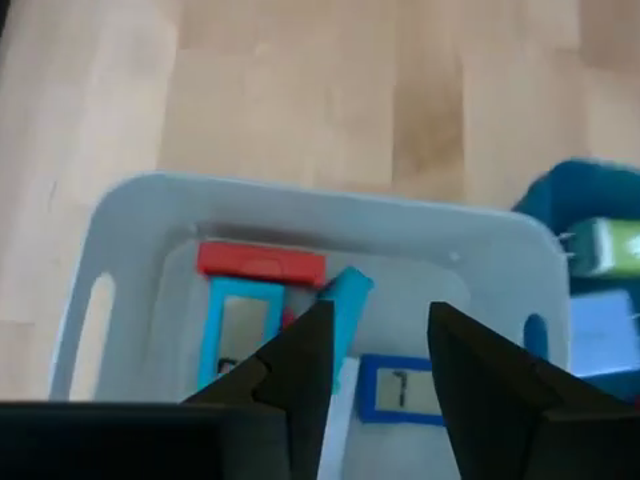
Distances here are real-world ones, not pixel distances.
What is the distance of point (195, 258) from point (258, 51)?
0.466ft

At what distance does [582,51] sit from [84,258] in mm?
354

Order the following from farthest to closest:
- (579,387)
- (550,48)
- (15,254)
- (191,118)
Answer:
(550,48)
(191,118)
(15,254)
(579,387)

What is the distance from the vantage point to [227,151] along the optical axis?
0.264 m

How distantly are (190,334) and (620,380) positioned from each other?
0.257 m

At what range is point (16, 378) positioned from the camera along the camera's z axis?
22.2 centimetres

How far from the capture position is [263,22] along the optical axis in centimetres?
29.0

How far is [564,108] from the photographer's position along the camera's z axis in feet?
0.982

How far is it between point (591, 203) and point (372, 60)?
0.544 ft

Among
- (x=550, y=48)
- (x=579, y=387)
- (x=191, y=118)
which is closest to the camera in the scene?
(x=579, y=387)

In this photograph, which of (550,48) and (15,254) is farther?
(550,48)

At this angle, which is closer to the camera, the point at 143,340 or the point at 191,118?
the point at 143,340

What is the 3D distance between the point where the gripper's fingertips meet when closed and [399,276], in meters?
0.150

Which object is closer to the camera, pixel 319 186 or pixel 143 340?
pixel 143 340

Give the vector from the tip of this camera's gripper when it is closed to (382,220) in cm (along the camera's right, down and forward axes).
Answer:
(1.4, -2.9, 9.2)

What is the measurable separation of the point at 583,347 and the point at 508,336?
0.047 metres

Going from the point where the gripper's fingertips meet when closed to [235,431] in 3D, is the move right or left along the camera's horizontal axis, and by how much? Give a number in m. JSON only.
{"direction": "left", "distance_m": 0.023}

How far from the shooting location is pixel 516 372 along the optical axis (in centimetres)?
6.7

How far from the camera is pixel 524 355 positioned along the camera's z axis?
0.242 feet

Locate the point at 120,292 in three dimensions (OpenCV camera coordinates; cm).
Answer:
(-8.5, 2.3, 18.8)

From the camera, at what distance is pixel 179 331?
23.5cm

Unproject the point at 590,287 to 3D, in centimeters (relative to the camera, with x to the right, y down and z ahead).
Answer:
(16.9, 3.0, 26.1)

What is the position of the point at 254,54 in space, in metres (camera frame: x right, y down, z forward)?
(-0.043, -0.121, 0.283)

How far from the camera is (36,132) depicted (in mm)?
254

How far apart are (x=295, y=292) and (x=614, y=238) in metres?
0.185

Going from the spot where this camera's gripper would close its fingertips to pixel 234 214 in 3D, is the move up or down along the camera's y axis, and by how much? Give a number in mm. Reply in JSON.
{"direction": "up", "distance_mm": 33}

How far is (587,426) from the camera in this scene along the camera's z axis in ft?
0.150
